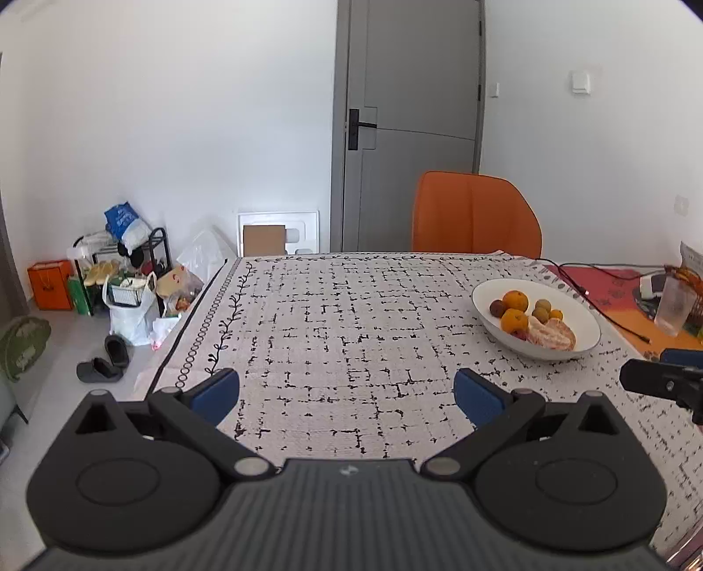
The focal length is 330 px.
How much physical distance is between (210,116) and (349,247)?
1116 millimetres

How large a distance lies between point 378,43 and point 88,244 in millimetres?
2020

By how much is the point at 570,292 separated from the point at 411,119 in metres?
1.461

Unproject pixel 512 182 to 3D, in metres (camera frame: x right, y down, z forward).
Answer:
(0.837, -0.568, 1.453)

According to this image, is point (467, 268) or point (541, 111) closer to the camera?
point (467, 268)

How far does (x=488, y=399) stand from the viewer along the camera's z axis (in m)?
0.099

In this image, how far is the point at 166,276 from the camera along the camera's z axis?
161.1 cm

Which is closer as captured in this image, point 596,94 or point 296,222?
point 596,94

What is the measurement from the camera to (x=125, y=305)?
141.9 cm

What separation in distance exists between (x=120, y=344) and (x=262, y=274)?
4.421ft

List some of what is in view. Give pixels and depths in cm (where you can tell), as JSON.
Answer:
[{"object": "dark round fruit", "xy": [498, 308], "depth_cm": 44.0}, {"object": "peeled citrus", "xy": [555, 335], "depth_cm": 36.6}, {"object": "tablecloth", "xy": [352, 316], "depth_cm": 44.3}, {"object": "brownish-green fruit", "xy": [541, 313], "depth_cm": 42.4}, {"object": "black cable", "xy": [571, 281]}, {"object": "red-orange mat", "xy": [615, 286], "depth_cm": 60.6}]

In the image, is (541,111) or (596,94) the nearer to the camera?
(596,94)

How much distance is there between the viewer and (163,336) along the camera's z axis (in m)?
1.376

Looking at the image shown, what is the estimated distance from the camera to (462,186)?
0.939 m

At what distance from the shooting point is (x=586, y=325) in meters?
0.390

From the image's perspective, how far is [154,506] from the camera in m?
0.041

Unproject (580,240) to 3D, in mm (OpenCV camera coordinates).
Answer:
(906, -207, 1034)

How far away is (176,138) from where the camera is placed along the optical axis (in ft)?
4.938
